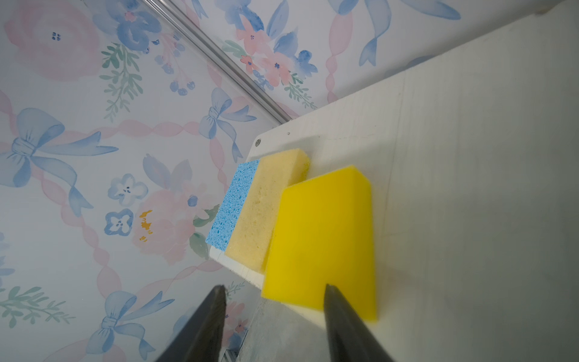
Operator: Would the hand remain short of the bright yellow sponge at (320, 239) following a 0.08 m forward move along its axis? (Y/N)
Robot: N
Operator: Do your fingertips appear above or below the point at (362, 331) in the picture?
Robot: above
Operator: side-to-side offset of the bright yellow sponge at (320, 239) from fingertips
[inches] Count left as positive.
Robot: -1.2
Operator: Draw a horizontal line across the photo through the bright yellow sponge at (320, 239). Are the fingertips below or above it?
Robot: below
